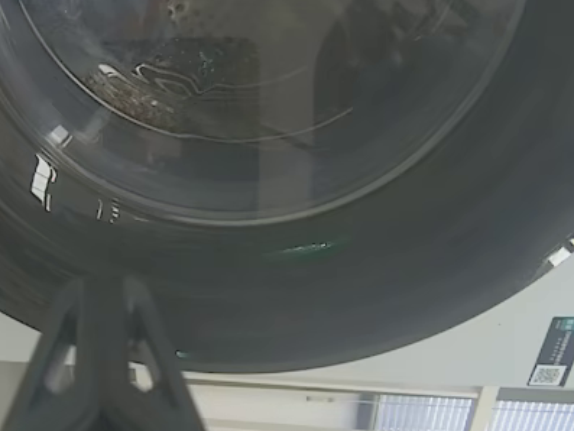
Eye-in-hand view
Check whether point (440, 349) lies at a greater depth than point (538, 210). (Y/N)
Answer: Y
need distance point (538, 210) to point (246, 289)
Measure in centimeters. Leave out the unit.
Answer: 16
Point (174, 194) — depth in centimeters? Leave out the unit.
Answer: 41
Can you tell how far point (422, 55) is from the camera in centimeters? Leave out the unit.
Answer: 38
